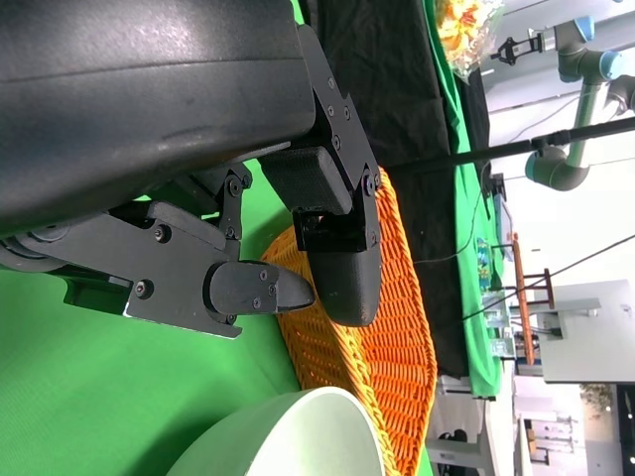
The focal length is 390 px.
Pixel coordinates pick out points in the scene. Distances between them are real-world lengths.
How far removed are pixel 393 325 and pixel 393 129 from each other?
1.694ft

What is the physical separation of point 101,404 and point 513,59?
139.5cm

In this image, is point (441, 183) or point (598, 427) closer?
point (441, 183)

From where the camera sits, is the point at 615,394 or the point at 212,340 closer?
the point at 212,340

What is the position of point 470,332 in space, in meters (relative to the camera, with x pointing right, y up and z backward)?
(0.372, -0.238, -0.982)

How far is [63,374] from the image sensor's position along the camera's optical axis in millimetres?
194

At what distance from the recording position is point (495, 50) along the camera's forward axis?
1.25 metres

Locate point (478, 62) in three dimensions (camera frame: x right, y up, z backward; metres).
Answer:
(0.348, 0.398, -0.868)

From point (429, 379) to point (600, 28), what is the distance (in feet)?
4.58

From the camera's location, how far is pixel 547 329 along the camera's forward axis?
1445 millimetres

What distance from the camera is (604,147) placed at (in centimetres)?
164.5

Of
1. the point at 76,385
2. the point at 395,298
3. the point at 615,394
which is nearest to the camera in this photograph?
the point at 76,385

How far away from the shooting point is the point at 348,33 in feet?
2.58

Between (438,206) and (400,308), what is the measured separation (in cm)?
47.6

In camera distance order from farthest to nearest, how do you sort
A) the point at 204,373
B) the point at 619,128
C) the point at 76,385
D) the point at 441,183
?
the point at 441,183
the point at 619,128
the point at 204,373
the point at 76,385

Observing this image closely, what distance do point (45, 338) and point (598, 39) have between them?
1.67 m

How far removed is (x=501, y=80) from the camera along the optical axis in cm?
142.4

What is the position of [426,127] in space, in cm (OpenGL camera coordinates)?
(21.8, 23.9, -83.1)

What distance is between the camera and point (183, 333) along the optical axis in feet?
0.86

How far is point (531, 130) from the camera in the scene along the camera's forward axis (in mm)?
1661

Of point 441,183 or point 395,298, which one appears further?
point 441,183

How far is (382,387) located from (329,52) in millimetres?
672

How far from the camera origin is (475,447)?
4.215ft
